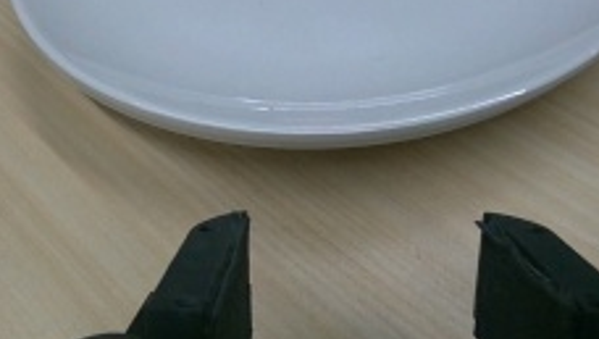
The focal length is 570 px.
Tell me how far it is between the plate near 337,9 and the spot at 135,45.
6.4 centimeters or so.

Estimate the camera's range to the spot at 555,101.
Roughly 16.1 centimeters.

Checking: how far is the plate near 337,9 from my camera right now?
Close to 18.8 centimeters.

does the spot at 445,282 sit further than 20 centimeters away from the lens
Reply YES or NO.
NO.

